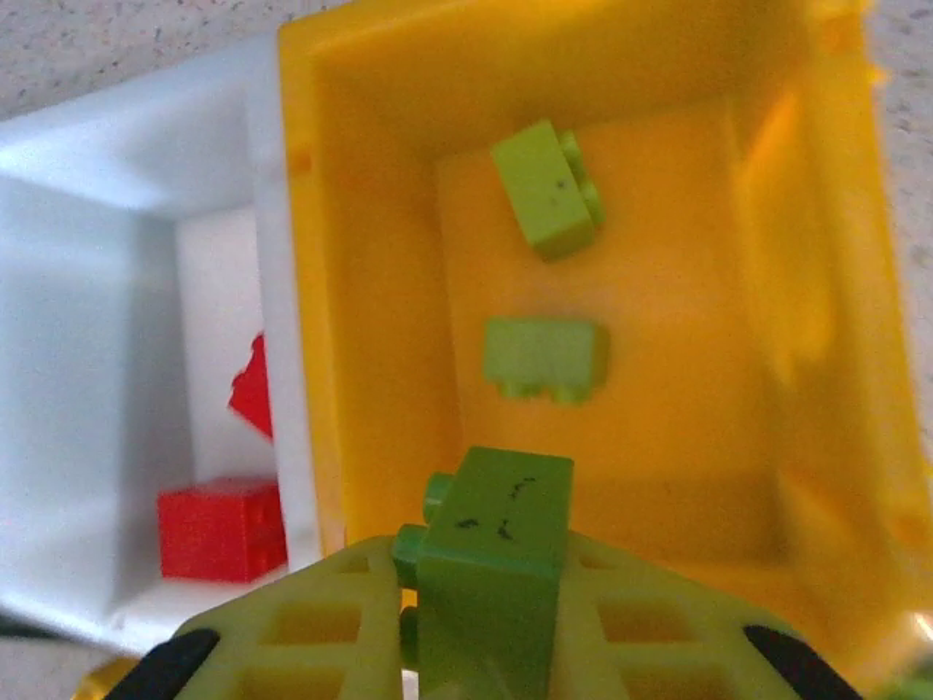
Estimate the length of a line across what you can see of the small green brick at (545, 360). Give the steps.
Actual size ≈ 2.0 cm
Opposite edges: (543, 389), (548, 319)
Apparent size = √((548 - 543)² + (389 - 319)²) = 70 px
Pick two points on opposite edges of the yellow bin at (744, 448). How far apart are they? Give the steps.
Actual size ≈ 11.9 cm
Opposite edges: (305, 367), (899, 321)
Apparent size = √((899 - 305)² + (367 - 321)²) = 596 px
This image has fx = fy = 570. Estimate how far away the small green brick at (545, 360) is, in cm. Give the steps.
Depth = focal length × actual size / apparent size = 570 × 2.0 / 70 = 16.3 cm
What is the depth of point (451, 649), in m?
0.076
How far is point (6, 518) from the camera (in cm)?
17.0
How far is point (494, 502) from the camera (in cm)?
8.3
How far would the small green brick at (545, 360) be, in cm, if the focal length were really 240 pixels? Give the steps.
Depth = focal length × actual size / apparent size = 240 × 2.0 / 70 = 6.9 cm
